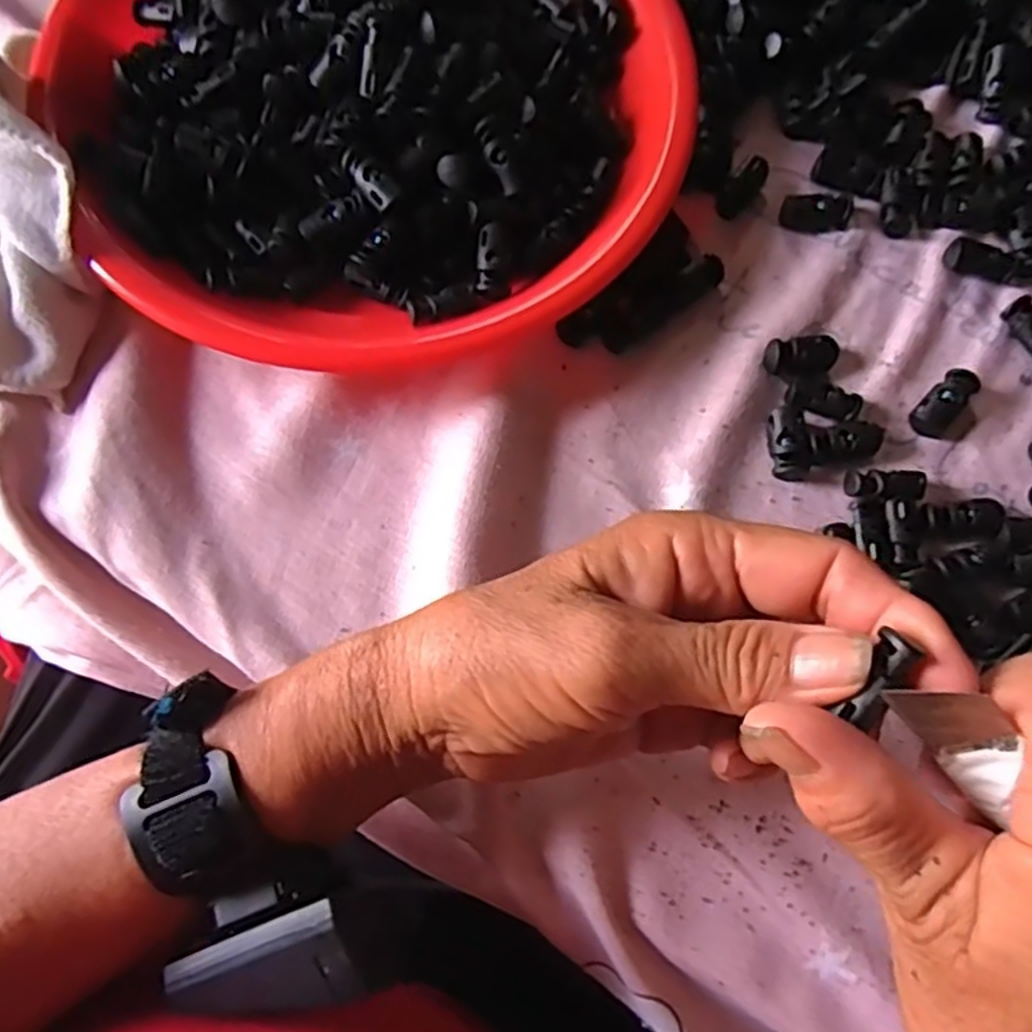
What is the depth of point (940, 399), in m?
0.296
